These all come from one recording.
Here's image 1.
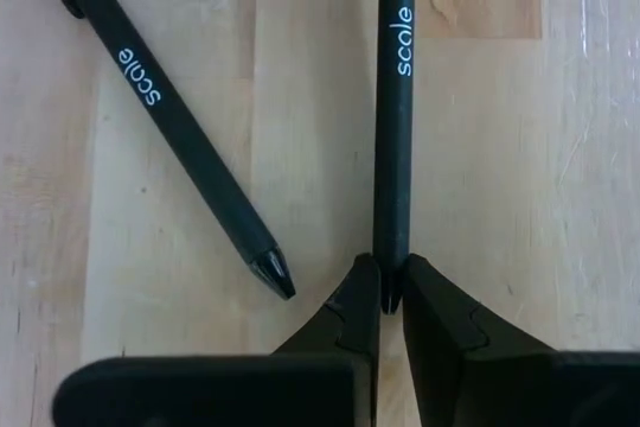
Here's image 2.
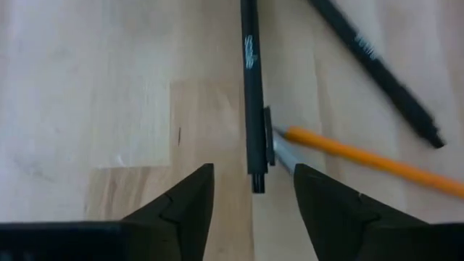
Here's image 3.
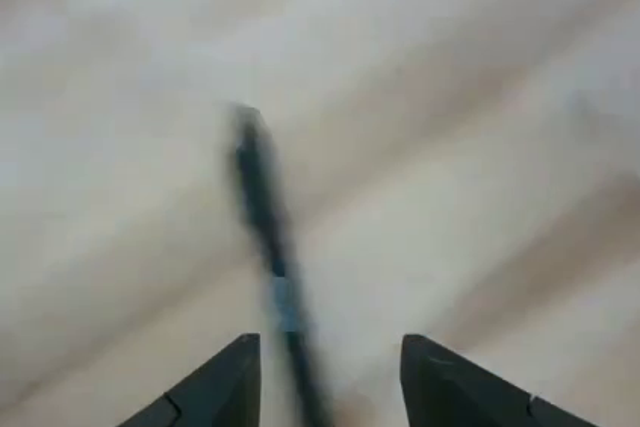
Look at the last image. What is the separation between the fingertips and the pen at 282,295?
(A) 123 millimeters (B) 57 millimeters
B
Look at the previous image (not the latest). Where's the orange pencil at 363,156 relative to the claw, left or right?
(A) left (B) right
B
